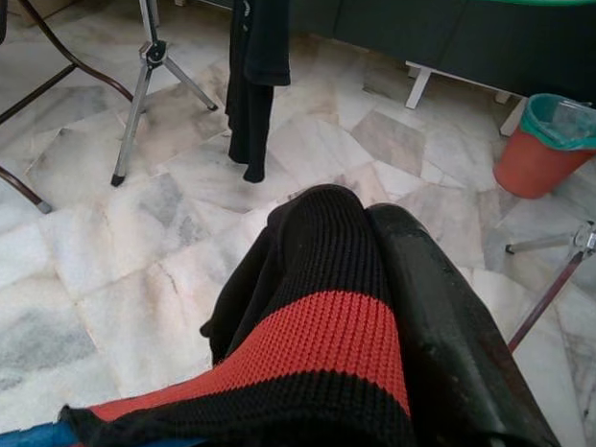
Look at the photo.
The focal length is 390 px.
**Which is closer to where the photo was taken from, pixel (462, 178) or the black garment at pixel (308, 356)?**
the black garment at pixel (308, 356)

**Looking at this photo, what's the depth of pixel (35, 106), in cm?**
117.2 cm

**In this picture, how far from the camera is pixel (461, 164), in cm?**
132.6 cm

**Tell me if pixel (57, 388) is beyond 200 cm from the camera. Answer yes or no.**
no

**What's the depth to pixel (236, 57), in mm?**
796 mm

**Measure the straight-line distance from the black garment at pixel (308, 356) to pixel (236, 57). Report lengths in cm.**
82.8 cm

